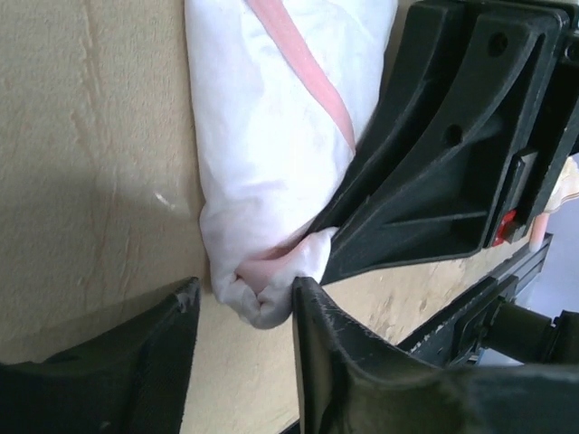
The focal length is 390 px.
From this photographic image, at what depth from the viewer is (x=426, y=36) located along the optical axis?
159mm

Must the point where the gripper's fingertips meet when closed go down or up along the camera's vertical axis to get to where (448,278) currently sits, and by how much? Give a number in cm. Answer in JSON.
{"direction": "down", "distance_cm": 3.2}

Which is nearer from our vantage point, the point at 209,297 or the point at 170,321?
the point at 170,321

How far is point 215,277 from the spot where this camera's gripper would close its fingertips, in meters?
0.01

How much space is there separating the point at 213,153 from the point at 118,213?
0.04 metres

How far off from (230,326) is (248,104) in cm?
9.7

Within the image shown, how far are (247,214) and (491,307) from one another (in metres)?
0.44

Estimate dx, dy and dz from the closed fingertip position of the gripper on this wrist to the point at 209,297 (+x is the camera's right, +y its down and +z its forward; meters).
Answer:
(-0.019, 0.006, 0.010)

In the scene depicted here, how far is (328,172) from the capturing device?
0.16 meters

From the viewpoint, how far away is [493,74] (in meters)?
0.14

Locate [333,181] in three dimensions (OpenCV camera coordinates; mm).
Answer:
(18, -15, 161)

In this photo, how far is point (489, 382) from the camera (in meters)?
0.03

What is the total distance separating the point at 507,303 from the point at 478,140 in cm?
40.8

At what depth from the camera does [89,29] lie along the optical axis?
0.10 m

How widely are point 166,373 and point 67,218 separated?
0.05 metres

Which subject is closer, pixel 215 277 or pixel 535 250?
pixel 215 277

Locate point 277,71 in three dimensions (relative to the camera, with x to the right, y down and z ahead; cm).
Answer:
(-0.4, -5.0, 13.3)

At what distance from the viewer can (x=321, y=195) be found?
0.520ft

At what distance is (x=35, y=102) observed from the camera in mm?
94

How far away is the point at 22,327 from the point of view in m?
0.11

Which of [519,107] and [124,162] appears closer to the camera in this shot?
[124,162]

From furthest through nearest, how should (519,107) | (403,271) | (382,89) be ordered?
(403,271) → (382,89) → (519,107)

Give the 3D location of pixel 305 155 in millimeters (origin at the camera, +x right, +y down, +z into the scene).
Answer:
(6, -24, 149)

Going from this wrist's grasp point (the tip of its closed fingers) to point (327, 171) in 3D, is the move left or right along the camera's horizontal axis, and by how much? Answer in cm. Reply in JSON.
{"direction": "right", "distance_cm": 2.9}

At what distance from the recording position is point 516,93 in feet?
0.47

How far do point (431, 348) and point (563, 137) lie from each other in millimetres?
278

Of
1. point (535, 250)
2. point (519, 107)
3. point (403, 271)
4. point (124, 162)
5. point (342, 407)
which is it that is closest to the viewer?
point (342, 407)
